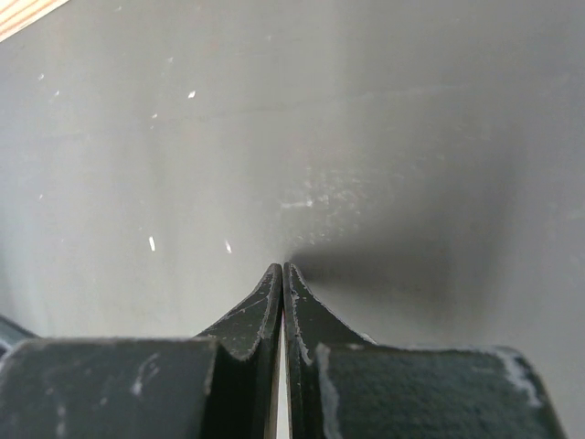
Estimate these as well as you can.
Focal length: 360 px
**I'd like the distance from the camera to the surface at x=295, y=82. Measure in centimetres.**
Approximately 13.1cm

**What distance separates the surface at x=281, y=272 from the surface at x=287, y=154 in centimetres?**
Approximately 4.6cm

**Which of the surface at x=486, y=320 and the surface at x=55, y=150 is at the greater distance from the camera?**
The surface at x=55, y=150

